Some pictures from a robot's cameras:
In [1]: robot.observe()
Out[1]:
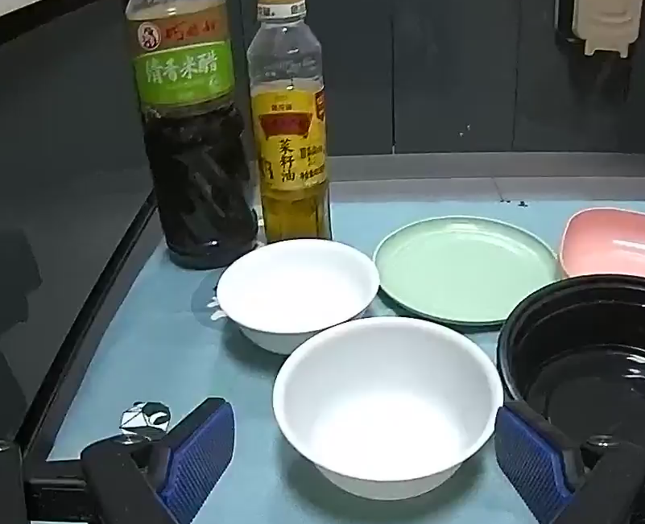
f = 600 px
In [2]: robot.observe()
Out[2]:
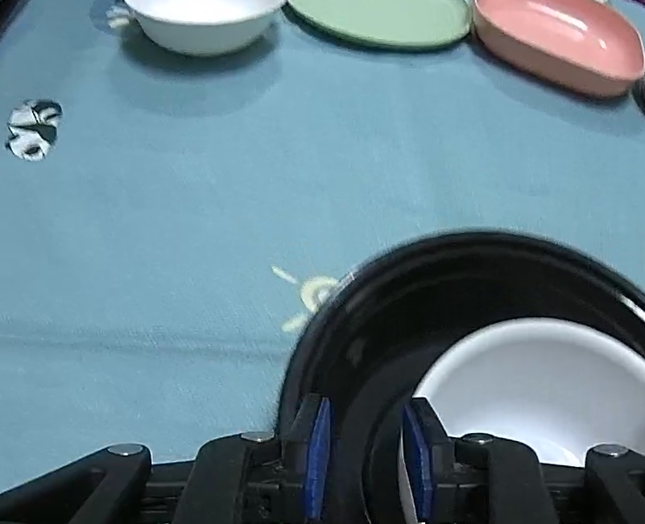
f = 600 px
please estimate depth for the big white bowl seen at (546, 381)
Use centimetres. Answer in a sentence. The depth of the big white bowl seen at (546, 381) is 18.1 cm.
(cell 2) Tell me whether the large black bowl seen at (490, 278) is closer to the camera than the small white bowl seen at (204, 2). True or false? True.
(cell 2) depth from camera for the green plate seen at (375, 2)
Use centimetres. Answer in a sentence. Relative to the camera, the green plate seen at (375, 2) sits at a depth of 40.8 cm.
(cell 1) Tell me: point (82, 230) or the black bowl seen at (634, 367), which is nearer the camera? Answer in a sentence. Point (82, 230) and the black bowl seen at (634, 367) differ in depth, and the closer of them is the black bowl seen at (634, 367).
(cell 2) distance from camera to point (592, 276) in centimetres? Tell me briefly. Measured from the camera, point (592, 276) is 21.0 cm away.
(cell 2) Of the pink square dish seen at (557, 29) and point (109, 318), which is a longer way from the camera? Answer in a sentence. Comparing point (109, 318) and the pink square dish seen at (557, 29), the more distant object is the pink square dish seen at (557, 29).
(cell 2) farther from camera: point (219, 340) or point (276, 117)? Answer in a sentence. Given point (219, 340) and point (276, 117), the farther one from the lens is point (276, 117).
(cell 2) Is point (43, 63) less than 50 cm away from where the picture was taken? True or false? True.
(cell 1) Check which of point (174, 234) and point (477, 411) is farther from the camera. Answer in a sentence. Between point (174, 234) and point (477, 411), the greater distance from the camera belongs to point (174, 234).
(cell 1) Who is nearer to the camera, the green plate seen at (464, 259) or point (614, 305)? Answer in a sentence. Comparing the green plate seen at (464, 259) and point (614, 305), the smaller distance from the camera belongs to point (614, 305).
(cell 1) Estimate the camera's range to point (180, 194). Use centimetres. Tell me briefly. The distance from the camera to point (180, 194) is 43.8 cm.
